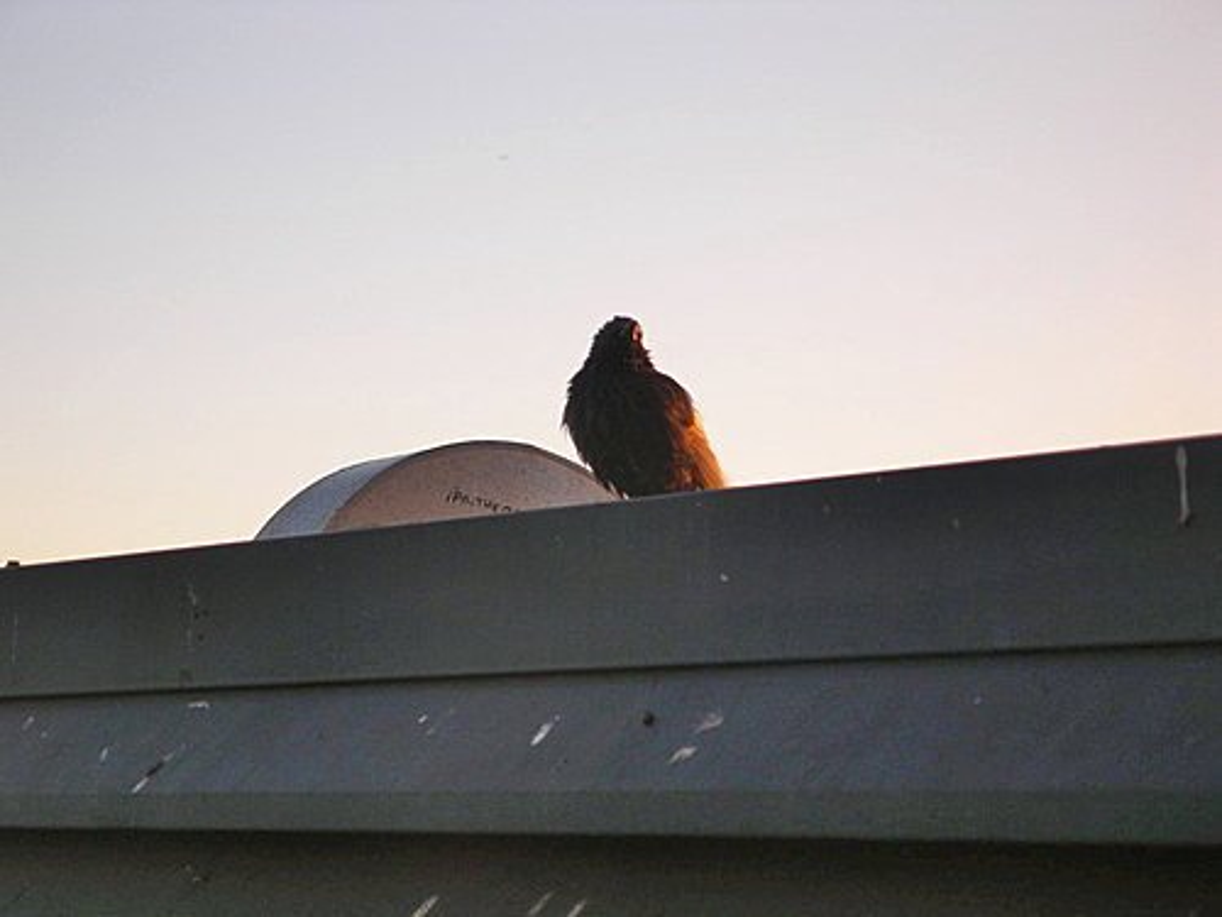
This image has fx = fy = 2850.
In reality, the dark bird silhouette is 21 cm wide.
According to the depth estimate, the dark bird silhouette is 472 cm from the camera.
